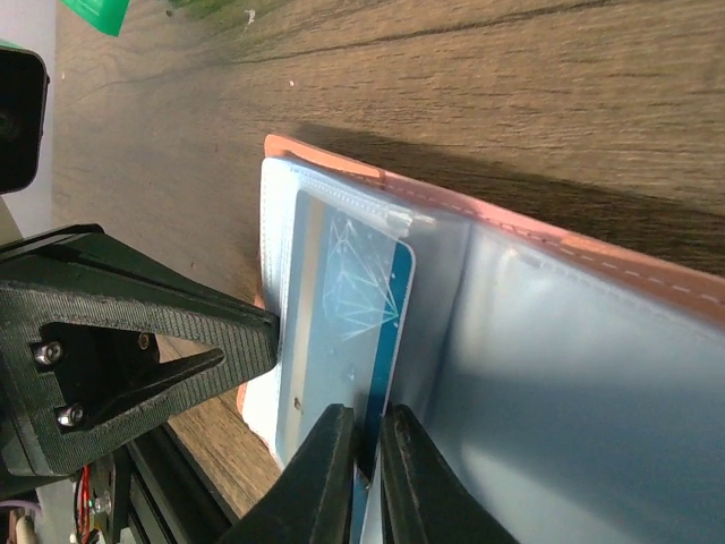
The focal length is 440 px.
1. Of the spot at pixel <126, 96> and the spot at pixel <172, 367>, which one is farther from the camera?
the spot at pixel <126, 96>
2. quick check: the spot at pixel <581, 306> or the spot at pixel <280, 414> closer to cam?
the spot at pixel <581, 306>
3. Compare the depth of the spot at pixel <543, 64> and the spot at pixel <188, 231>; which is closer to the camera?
the spot at pixel <543, 64>
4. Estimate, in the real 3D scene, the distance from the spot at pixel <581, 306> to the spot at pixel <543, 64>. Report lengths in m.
approximately 0.048 metres
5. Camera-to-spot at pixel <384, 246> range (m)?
approximately 0.088 metres
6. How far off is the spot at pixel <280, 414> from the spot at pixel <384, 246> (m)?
approximately 0.070 metres
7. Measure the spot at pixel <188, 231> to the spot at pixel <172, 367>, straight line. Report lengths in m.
approximately 0.082 metres
